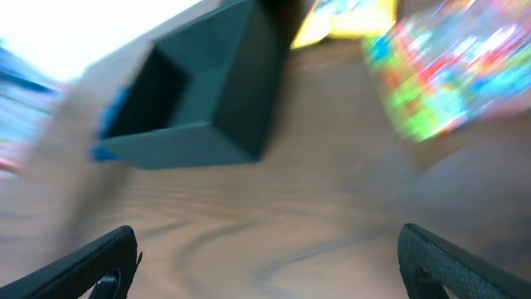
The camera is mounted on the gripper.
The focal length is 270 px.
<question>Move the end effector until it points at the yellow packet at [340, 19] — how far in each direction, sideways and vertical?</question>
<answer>8.2 cm right, then 7.7 cm up</answer>
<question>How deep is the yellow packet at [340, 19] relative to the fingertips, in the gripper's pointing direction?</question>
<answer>25.1 cm</answer>
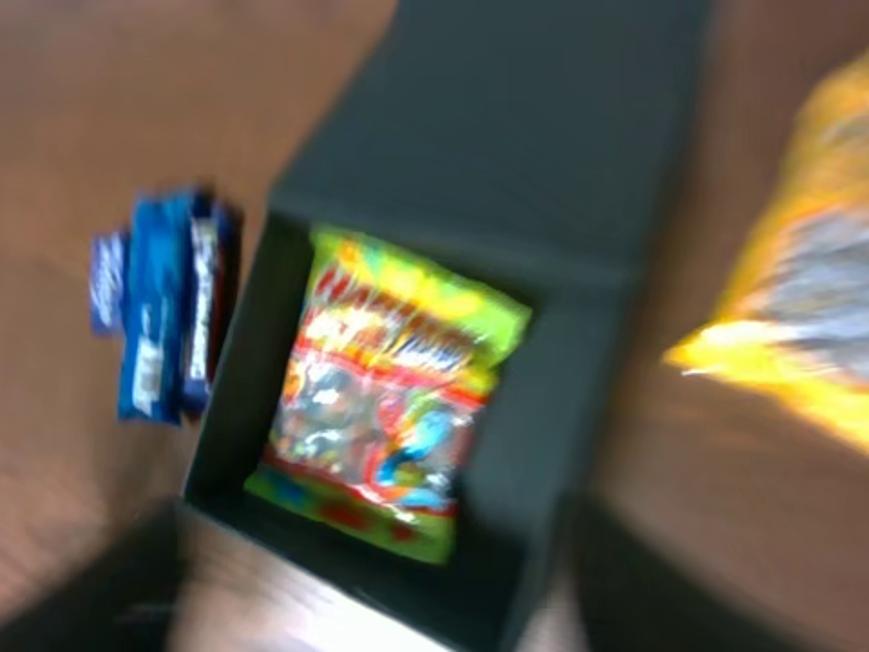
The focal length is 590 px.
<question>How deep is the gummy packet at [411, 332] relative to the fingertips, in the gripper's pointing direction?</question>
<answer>24.1 cm</answer>
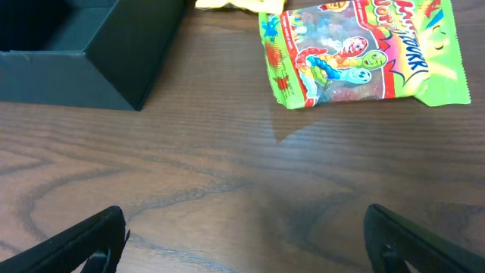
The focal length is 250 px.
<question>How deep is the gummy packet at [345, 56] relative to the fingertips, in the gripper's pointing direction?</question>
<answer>15.1 cm</answer>
